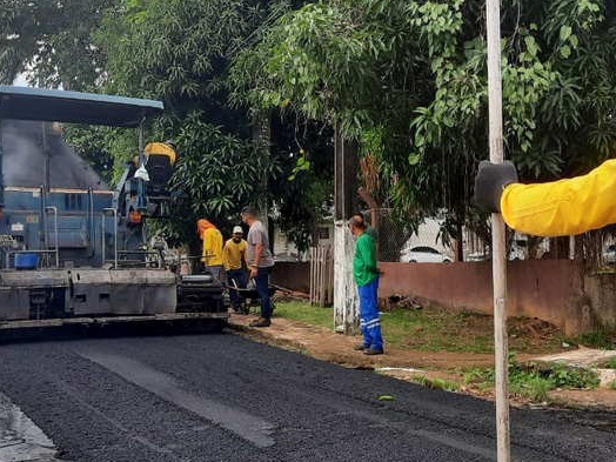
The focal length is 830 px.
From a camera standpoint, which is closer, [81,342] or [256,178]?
[81,342]

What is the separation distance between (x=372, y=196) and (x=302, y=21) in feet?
39.2

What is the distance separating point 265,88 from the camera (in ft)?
48.0

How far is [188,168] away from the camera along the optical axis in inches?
663

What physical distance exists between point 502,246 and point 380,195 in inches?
663

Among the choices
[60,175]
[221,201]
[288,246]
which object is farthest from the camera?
[288,246]

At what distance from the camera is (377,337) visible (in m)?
9.49

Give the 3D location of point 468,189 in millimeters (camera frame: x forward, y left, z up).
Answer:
(10401, -2046, 525)

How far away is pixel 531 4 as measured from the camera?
8.15 m

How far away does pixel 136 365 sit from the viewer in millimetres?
8654

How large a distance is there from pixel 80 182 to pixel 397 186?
14.9ft

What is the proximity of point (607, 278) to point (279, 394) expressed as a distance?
5662mm

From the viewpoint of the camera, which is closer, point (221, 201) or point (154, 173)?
point (154, 173)

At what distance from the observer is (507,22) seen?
8.37m

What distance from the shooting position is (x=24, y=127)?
11846mm

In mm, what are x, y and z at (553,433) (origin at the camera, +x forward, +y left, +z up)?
(5483, -1656, -1368)

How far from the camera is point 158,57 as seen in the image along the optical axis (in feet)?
54.5

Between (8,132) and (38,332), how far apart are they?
284 cm

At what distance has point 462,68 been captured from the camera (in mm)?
8083

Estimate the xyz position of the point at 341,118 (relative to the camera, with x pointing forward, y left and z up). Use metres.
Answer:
(9.77, -0.40, 1.34)

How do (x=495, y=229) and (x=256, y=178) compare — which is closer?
(x=495, y=229)

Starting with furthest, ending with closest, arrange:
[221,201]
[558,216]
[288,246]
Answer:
[288,246], [221,201], [558,216]

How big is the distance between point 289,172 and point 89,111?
7244mm
